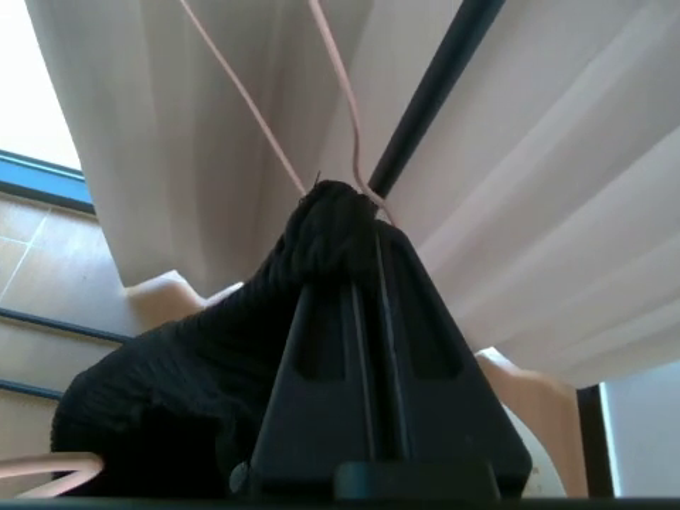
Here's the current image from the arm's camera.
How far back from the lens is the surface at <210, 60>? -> About 57 centimetres.
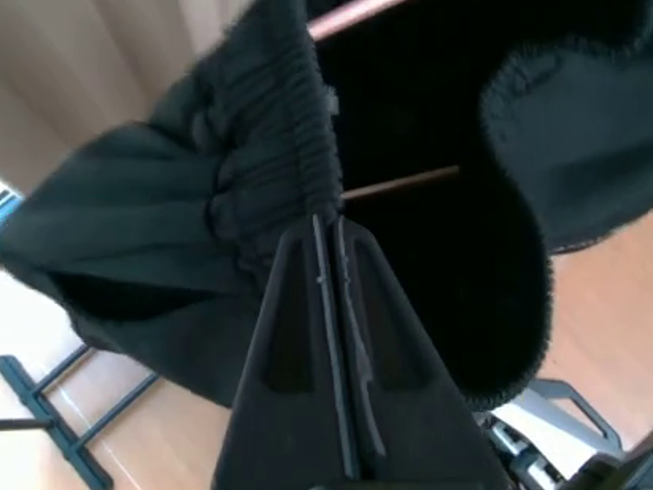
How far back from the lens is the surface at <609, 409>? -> About 121 centimetres.
